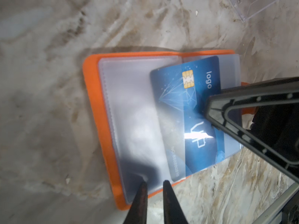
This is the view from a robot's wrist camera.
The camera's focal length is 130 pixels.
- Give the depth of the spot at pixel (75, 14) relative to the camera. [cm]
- Estimated at 7.5 cm.
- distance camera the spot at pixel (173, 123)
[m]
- Close to 0.093 m.
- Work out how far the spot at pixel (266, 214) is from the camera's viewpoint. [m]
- Estimated at 0.212 m.
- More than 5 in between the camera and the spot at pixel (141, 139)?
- no
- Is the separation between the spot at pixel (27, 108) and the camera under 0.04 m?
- no
